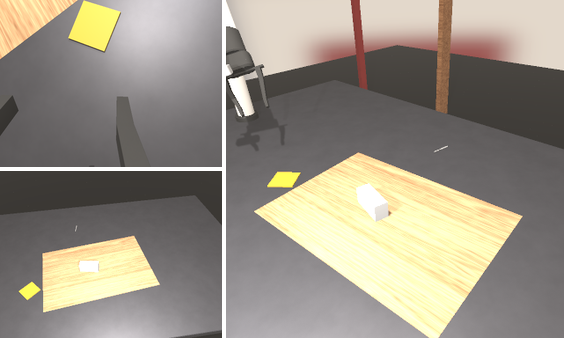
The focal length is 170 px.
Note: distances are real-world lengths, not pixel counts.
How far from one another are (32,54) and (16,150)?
0.171m

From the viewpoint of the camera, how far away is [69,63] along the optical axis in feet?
0.972

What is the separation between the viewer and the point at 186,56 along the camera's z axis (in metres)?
0.252

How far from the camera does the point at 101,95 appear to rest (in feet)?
0.911

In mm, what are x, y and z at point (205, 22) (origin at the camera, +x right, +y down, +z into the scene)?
(141, -90, 249)

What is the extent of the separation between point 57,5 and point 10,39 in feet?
0.364

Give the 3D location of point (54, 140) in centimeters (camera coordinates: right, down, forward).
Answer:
(-9.5, 9.4, 29.0)

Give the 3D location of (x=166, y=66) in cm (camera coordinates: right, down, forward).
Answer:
(8.5, -2.6, 25.7)

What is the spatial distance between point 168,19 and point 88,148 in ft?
0.788

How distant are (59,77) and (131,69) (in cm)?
12.5

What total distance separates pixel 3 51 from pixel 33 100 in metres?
0.115

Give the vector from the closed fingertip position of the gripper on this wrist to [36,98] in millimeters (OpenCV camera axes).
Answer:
(-101, 13, 194)

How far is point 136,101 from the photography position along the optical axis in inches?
10.36

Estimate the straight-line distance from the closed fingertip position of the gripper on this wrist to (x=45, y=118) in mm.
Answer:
210

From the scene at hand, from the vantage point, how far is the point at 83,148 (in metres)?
0.277

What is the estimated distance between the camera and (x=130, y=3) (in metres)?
0.280

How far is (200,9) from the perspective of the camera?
0.253 m

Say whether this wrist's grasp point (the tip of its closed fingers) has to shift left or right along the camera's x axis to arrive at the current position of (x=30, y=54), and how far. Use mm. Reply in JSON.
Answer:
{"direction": "left", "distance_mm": 118}

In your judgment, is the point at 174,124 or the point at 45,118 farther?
the point at 45,118

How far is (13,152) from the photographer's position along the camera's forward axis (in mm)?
306

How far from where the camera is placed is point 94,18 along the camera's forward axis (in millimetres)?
289

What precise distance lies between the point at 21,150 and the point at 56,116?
8.9cm
